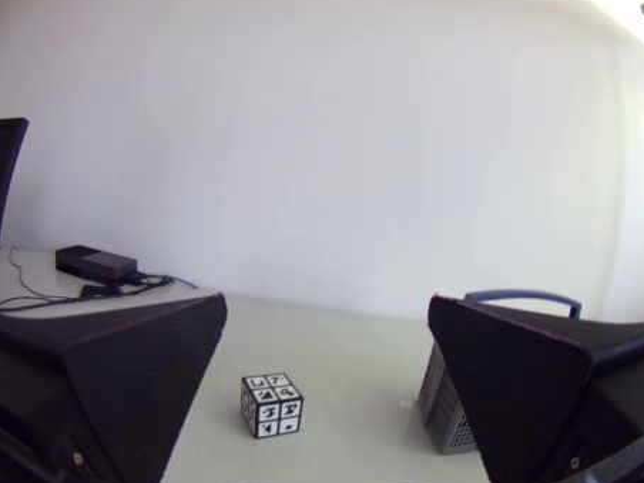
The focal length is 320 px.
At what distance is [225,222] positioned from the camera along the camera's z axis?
81.3 cm

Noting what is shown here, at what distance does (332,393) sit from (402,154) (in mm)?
578

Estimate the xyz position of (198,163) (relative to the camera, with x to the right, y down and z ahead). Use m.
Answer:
(-0.327, -0.204, 0.794)

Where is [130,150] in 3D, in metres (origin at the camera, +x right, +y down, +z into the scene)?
(-0.561, -0.257, 0.796)

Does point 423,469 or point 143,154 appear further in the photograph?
point 143,154

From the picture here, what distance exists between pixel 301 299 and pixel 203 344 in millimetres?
759

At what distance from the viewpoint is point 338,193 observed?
790mm

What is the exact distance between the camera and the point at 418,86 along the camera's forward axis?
0.742m

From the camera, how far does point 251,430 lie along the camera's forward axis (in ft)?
1.143

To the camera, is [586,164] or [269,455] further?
[586,164]

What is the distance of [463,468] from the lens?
30.3 centimetres

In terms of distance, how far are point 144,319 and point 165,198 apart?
0.855m

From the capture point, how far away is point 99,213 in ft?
2.717

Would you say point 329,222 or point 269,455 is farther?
point 329,222

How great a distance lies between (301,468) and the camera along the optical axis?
30.2 cm

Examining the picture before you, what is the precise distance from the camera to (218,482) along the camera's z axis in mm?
256

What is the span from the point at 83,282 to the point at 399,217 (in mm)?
836
